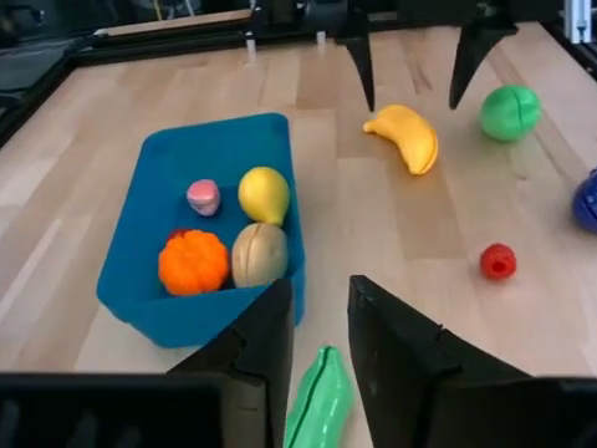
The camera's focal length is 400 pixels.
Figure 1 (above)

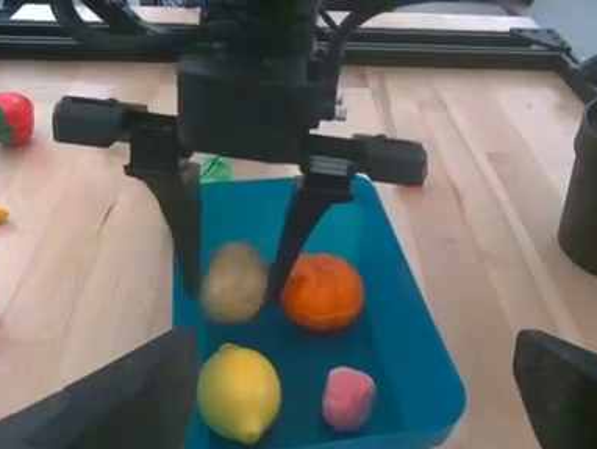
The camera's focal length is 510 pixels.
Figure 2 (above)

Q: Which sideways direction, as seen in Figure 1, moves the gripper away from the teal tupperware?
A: right
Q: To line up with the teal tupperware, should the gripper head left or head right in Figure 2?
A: right
